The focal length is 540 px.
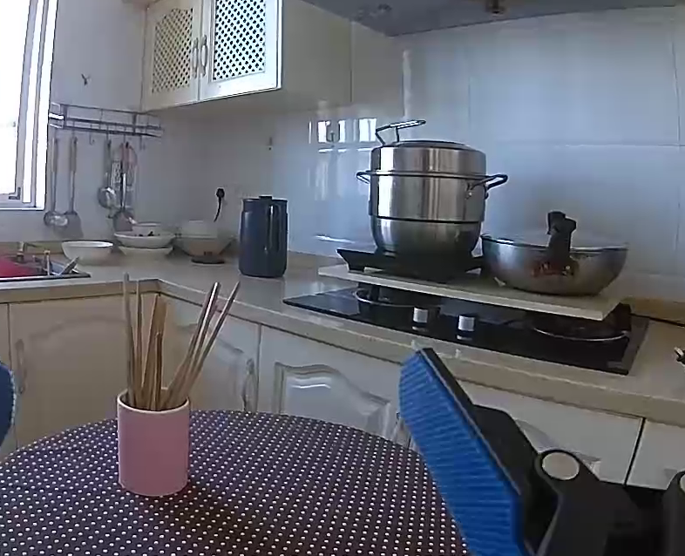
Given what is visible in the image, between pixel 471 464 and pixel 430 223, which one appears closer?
pixel 471 464

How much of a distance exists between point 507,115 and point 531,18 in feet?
0.897

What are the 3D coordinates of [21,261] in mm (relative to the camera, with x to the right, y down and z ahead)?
(-990, -35, 1464)

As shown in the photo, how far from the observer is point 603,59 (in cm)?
116.9

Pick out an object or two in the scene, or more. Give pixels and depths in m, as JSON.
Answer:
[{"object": "chopsticks", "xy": [154, 364], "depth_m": 0.605}, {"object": "pink cup", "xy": [153, 449], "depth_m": 0.536}]

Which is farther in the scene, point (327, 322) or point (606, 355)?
point (327, 322)

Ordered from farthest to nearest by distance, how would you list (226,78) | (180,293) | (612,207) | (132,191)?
(132,191)
(226,78)
(180,293)
(612,207)

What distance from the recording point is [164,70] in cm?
177.8

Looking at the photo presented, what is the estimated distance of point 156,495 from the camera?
0.546 m

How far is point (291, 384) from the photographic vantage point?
3.720 ft

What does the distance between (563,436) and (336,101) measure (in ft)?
4.005

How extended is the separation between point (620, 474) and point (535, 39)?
3.508 ft

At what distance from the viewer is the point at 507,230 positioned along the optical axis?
1404 millimetres

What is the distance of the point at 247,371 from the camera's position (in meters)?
1.222

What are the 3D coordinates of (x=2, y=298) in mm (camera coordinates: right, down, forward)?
(-773, 66, 1063)

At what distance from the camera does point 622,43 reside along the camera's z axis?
112.8 cm

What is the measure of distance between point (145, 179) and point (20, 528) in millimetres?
1702

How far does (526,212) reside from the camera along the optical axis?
4.472 ft
